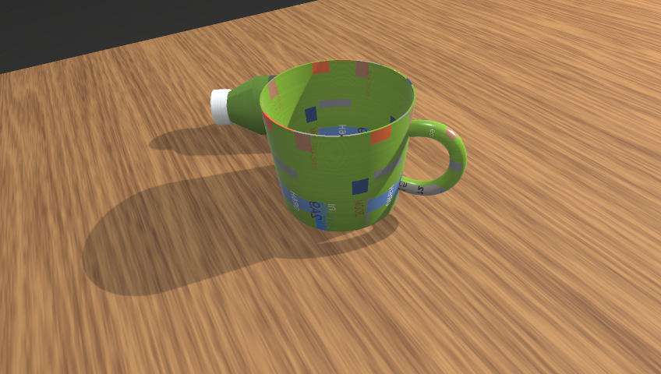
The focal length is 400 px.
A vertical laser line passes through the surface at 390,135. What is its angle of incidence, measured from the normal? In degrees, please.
88
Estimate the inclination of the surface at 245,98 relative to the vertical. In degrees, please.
41
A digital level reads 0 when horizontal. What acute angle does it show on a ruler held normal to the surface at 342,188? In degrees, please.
4
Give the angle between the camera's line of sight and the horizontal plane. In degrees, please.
42
